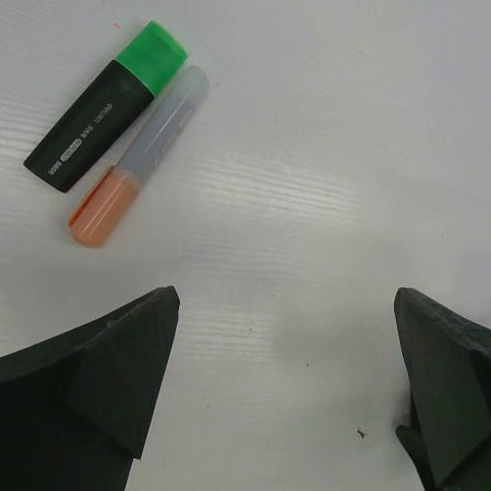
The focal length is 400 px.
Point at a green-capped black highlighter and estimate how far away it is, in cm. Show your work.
Pixel: (152, 57)
Edge pixels: (43, 179), (171, 36)
Size in pixels = √((171 - 43)² + (179 - 36)²) = 192 px
Actual size ≈ 10.3 cm
Depth = focal length × actual size / size in pixels = 400 × 10.3 / 192 = 21.5 cm
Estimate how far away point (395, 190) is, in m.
0.33
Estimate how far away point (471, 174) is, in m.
0.38
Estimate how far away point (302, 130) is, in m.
0.28
